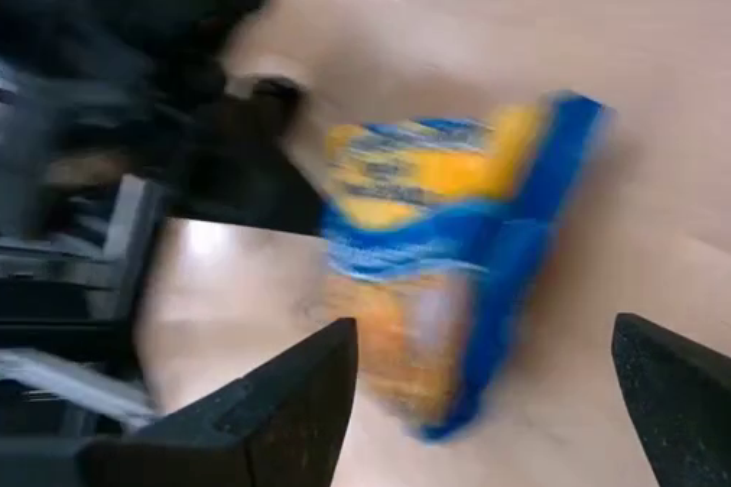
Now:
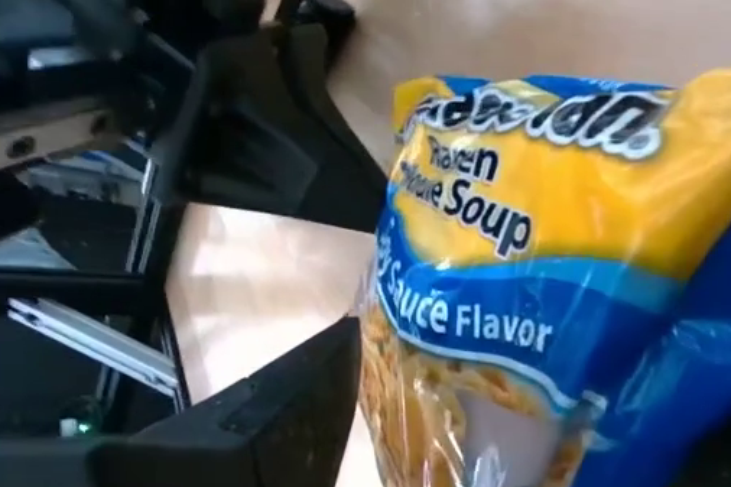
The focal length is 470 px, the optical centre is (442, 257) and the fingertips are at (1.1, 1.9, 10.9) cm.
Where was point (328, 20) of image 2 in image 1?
[284, 95]
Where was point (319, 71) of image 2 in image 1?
[278, 129]
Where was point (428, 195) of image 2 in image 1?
[364, 192]
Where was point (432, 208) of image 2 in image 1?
[368, 198]
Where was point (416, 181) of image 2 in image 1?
[354, 186]
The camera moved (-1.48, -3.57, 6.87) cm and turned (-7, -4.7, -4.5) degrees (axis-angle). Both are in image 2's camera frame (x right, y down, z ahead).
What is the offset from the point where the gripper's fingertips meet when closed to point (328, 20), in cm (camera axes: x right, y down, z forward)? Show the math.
In image 1: (284, 95)
Lens distortion: small
Corrected for the turn = (284, 95) rotated by (7, 4.7, 4.5) degrees = (334, 21)
Parallax in x = 334 - 328 = 6 px, too small to triangulate
Depth by eye ≈ 21.8 cm
Right of the camera = (x - centre x) · depth / focal length = (328 - 442) · 21.8 / 470 = -5.3 cm
Down from the camera = (y - centre y) · depth / focal length = (20 - 257) · 21.8 / 470 = -11.0 cm
Offset = (right, down, depth) - fingertips = (-5.3, -11.0, 21.8) - (1.1, 1.9, 10.9) = (-6.4, -12.9, 10.9) cm
Would closing now pinch that exact spot? no
